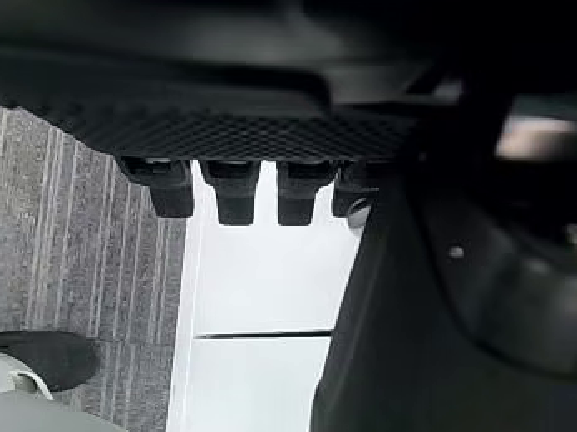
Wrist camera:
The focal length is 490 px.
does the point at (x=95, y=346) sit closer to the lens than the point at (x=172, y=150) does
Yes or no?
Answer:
no
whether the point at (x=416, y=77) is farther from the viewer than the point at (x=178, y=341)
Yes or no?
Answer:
no
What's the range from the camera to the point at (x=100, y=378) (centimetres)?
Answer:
It's about 55.6 cm away.
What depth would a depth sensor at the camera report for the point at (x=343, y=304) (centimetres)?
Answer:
Roughly 6.8 cm from the viewpoint.
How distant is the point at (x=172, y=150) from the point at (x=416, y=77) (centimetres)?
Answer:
~4.3 cm
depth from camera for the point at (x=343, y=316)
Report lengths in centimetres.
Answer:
About 6.7 cm.
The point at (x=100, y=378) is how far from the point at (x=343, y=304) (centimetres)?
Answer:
That's roughly 56.7 cm.
